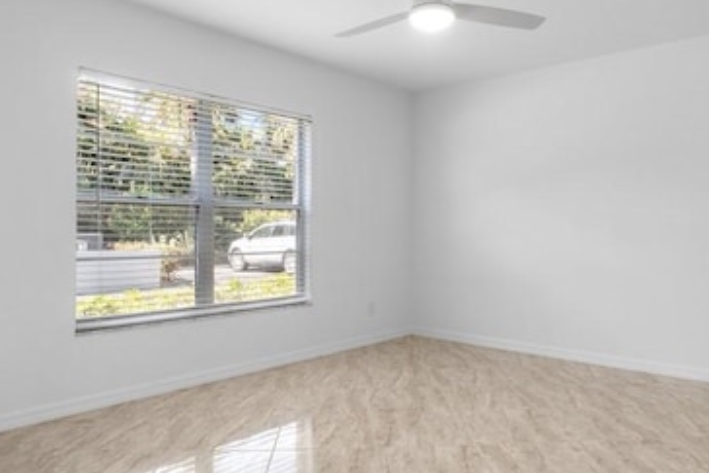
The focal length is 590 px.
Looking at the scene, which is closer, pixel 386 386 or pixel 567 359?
pixel 386 386

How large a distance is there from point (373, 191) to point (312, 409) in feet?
7.97

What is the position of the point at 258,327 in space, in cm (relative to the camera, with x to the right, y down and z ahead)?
(-72, 69, 450)

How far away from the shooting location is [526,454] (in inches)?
110

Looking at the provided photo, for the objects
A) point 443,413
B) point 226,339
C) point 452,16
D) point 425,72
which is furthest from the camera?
point 425,72

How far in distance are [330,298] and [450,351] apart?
115 cm

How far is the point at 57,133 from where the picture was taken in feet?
11.1

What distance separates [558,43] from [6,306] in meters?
3.94

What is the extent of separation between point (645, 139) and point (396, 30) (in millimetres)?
2057

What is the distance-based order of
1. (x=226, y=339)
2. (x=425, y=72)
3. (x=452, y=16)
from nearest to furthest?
1. (x=452, y=16)
2. (x=226, y=339)
3. (x=425, y=72)

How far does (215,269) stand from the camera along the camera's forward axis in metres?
4.31

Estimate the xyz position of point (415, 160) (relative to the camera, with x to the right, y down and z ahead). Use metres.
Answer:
(0.62, -0.75, 5.85)

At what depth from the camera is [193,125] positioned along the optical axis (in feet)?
13.6

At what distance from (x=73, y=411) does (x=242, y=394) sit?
0.97 metres

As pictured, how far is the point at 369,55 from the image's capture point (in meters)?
4.66

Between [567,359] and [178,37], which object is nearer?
[178,37]

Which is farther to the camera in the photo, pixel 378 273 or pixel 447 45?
pixel 378 273

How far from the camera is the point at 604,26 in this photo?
154 inches

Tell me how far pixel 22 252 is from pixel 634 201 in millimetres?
4108

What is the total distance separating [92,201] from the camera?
3.59m

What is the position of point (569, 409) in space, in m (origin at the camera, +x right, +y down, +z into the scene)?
(1.29, 1.03, 3.48)

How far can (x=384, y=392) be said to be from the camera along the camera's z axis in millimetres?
3904

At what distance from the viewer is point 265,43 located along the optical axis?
4.43m
